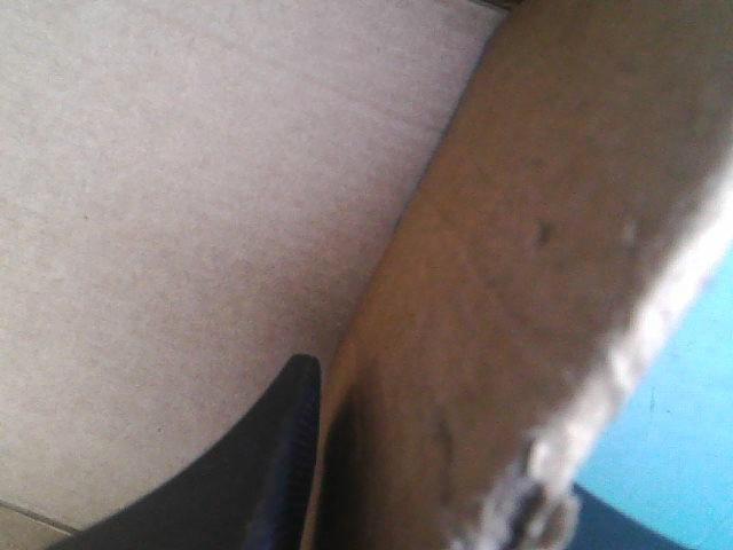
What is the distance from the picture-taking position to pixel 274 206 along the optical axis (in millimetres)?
156

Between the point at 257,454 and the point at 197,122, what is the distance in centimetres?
9.9

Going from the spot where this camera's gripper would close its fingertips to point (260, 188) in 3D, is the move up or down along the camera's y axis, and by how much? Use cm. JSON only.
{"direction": "up", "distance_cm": 4.9}

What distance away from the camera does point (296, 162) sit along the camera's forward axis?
0.501ft

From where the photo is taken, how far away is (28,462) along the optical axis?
176 mm

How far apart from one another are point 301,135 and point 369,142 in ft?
0.059

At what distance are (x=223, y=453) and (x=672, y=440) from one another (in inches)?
5.79

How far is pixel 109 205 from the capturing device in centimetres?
15.7

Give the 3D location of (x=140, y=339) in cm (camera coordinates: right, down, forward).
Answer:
(-6.5, 2.7, 16.6)

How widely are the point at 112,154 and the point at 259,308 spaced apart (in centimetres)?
5.8

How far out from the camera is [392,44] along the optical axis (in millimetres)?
146

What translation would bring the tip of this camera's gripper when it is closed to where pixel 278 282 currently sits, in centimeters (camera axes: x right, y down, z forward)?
(-2.6, -2.2, 3.9)

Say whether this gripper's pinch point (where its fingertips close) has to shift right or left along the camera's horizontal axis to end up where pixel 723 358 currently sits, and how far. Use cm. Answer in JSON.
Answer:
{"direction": "right", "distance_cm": 10.2}

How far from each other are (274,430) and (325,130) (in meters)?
0.087

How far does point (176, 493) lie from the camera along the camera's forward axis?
0.071 m

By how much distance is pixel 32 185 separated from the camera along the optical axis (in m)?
0.156

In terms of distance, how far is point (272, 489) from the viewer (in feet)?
0.238

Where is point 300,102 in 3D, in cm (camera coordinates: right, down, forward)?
(-1.7, -3.8, 14.9)

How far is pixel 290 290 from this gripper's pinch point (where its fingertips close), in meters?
0.050

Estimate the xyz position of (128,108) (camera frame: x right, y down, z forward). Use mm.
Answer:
(-62, -37, 150)

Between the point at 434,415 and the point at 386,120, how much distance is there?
0.312ft

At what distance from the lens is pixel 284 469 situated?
81 mm
